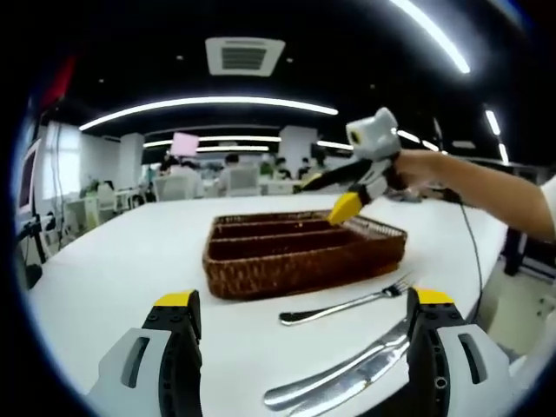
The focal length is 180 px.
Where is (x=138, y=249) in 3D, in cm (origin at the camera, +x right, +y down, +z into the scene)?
(-35.6, 8.2, 29.9)

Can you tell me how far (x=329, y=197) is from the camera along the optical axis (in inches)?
45.15

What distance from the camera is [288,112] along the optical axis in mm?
3906

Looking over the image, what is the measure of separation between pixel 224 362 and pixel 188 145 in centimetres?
291.4

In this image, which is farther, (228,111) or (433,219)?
(228,111)

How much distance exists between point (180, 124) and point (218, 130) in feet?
3.37

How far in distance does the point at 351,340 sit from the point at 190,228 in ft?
1.60

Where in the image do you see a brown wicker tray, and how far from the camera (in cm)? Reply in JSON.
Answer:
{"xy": [295, 261], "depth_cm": 22.5}

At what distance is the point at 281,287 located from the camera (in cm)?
22.4

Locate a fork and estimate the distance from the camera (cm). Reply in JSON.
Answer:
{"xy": [347, 304], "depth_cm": 19.9}

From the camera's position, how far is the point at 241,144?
13.173 ft

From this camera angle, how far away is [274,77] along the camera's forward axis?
7.831 ft

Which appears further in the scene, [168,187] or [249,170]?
[249,170]

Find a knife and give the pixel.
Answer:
(341, 380)

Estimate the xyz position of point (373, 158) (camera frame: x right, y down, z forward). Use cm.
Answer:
(12.4, -8.6, 26.2)

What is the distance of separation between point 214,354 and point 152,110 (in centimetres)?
460.6

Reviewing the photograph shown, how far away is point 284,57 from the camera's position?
1.88 m

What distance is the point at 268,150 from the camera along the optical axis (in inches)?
162.89

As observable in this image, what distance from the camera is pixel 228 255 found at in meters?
0.28

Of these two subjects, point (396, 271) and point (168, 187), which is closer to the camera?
point (396, 271)

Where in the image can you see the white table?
[113,269]
